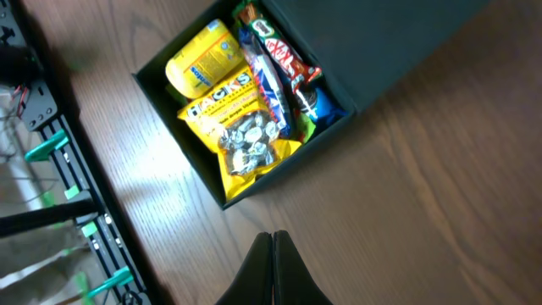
Under 6 in from the camera, the filled box at 241,127? Yes or no? -> no
Under 5.4 in from the camera, the surface at 399,253? Yes or no? -> no
Under 8 in from the camera, the surface at 185,135? Yes or no? -> no
Under 32 in from the camera, the surface at 310,202? Yes or no? -> yes
